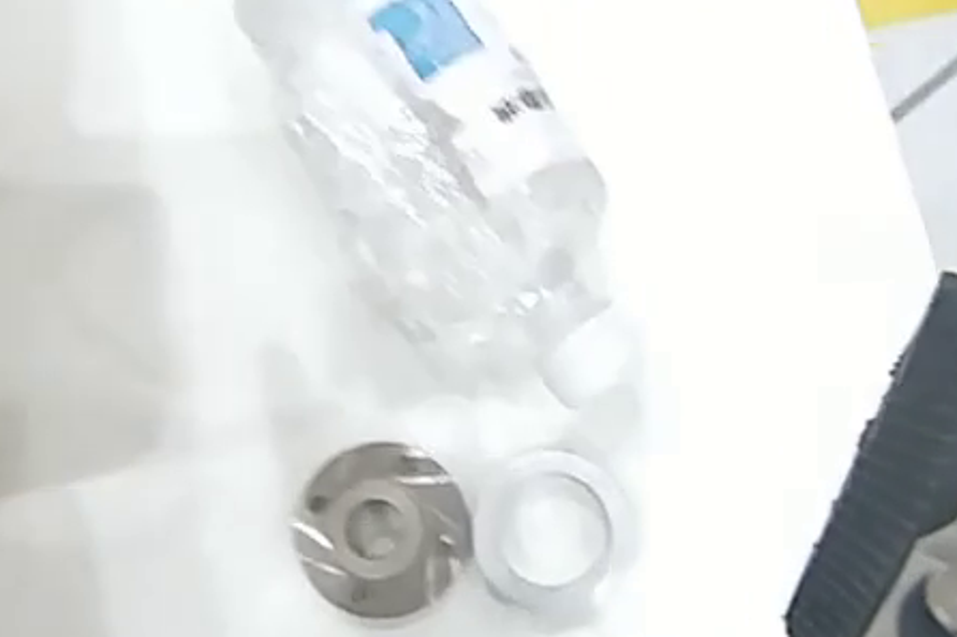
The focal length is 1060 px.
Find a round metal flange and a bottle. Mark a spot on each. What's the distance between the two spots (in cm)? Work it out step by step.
Round metal flange: at (383, 528), depth: about 33.0 cm
Bottle: at (468, 204), depth: about 32.9 cm
Gap across the image: about 10.4 cm
Depth gap = 33.0 - 32.9 = 0.1 cm
Total distance = sqrt(gap across the image^2 + depth gap^2) = sqrt(10.4^2 + 0.1^2) = 10.4 cm
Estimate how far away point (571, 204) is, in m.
0.316
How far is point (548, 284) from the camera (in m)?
0.335
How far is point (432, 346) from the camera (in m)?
0.351
